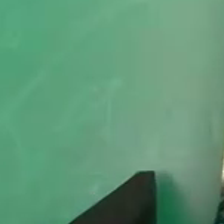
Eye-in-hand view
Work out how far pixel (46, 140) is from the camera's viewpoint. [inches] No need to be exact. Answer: 4 in.
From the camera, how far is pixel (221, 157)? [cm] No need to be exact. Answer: 10 cm.
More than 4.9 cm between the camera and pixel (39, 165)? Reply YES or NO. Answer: YES.
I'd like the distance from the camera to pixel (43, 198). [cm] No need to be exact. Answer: 11 cm.
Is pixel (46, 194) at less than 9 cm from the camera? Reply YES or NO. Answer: NO.
